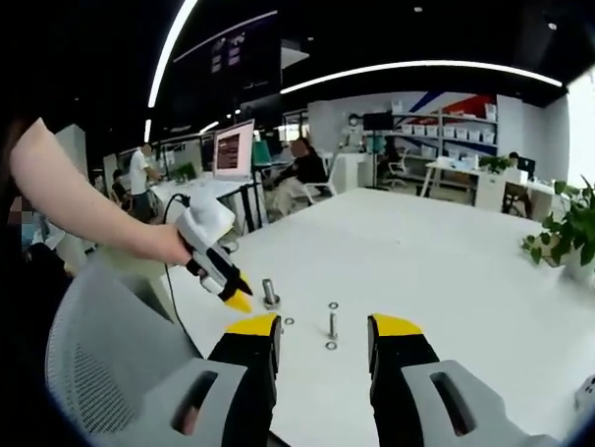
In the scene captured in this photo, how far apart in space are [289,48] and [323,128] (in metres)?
3.623

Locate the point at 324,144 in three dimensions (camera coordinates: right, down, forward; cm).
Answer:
(78.2, -237.3, 592.1)

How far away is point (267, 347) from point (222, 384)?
1.15 inches

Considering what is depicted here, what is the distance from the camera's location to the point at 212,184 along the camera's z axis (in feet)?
2.983

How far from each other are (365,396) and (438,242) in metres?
0.539

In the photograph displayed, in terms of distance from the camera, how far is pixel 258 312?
39.6 cm

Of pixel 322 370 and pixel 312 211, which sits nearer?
pixel 322 370

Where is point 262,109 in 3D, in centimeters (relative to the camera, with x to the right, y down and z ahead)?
(-38.9, -119.0, 192.9)

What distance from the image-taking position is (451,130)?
11.420 feet

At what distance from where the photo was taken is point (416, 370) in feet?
0.162

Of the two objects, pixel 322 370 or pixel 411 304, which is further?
pixel 411 304

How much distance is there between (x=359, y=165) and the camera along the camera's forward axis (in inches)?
149.98

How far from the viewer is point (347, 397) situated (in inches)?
8.15

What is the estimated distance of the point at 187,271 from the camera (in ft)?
1.861

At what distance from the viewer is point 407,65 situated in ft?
8.887

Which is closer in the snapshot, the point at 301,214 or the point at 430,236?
the point at 430,236

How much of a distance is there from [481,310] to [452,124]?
17.003ft

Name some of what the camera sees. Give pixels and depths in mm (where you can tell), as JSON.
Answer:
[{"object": "stud", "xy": [270, 291], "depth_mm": 398}, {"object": "grey mesh chair", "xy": [94, 373]}]
